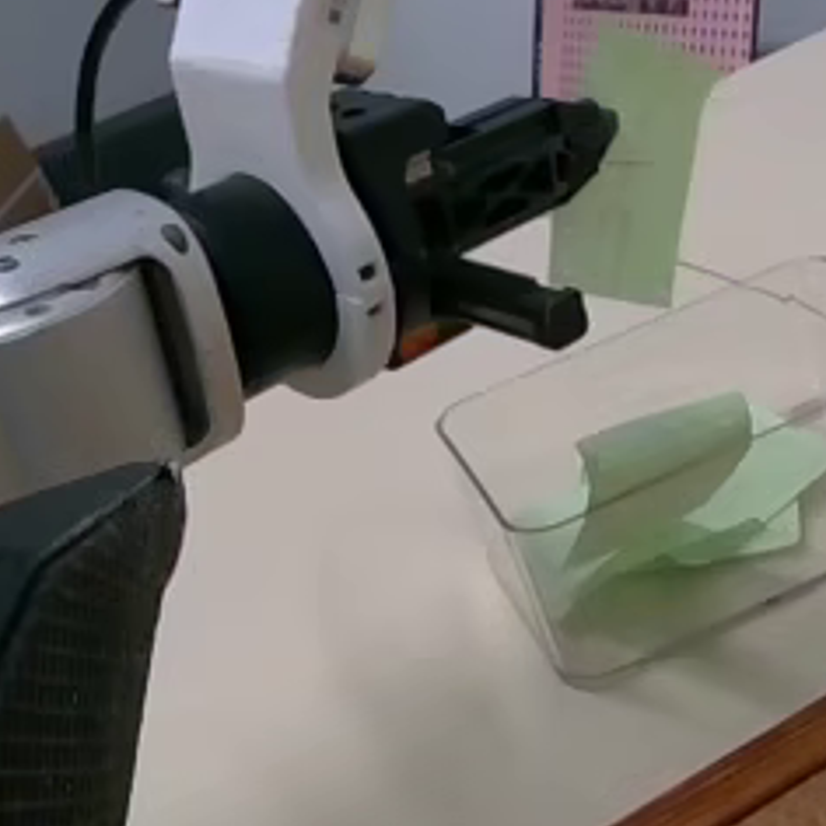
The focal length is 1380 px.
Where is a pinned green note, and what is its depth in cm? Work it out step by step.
Position in the image: (614, 239)
Edges: (605, 296), (657, 42)
Size in the image = √((657 - 605)² + (296 - 42)²) = 259 px
True size ≈ 7.1 cm
Distance from the camera = focal length · true size / size in the image = 1380 · 7.1 / 259 = 37.8 cm
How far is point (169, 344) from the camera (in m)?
0.268
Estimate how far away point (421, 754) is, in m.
0.370
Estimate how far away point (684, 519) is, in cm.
38.9
